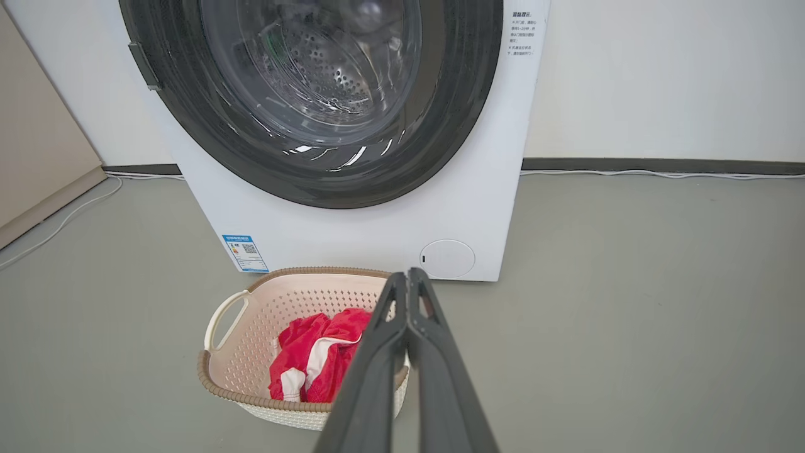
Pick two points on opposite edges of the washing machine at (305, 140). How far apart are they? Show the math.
Actual size ≈ 58.0 cm
Opposite edges: (165, 140), (524, 140)
Size in pixels = 524 - 165 = 359 px
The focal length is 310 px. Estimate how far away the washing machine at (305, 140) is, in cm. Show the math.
Depth = focal length * actual size / size in pixels = 310 * 58.0 / 359 = 50.1 cm
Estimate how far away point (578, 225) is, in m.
0.764
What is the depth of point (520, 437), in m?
0.436
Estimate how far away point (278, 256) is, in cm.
66.9
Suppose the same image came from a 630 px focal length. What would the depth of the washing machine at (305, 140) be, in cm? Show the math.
Depth = focal length * actual size / size in pixels = 630 * 58.0 / 359 = 101.8 cm
